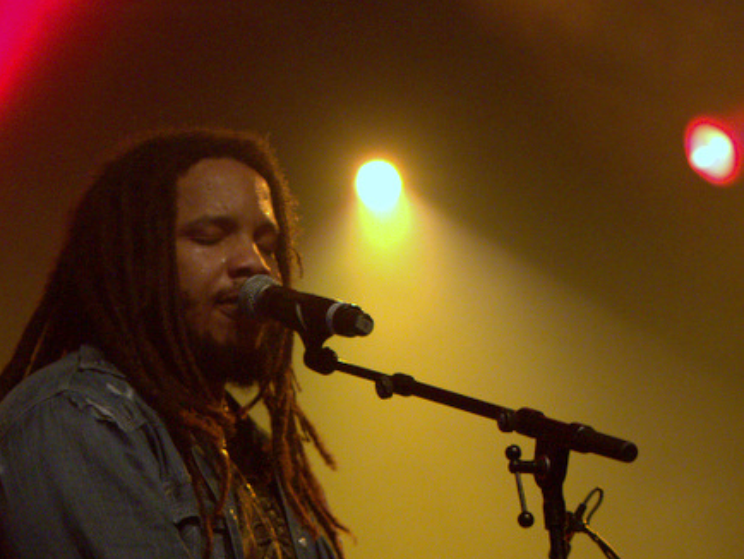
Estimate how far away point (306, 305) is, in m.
5.274
